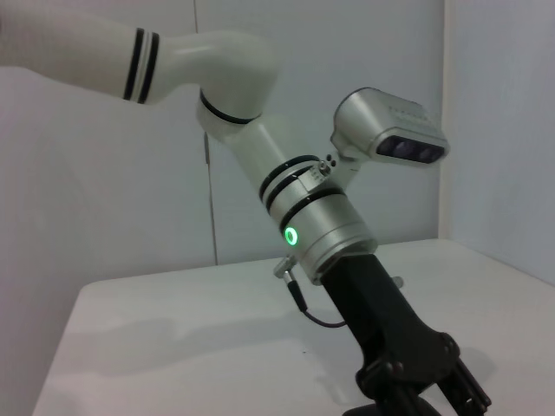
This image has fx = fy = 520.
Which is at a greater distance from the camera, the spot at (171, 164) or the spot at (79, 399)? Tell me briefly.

The spot at (171, 164) is further.

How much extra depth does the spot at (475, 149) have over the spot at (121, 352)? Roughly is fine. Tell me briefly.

About 0.23m further away.

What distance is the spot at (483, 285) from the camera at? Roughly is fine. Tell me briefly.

It's roughly 0.66m from the lens.

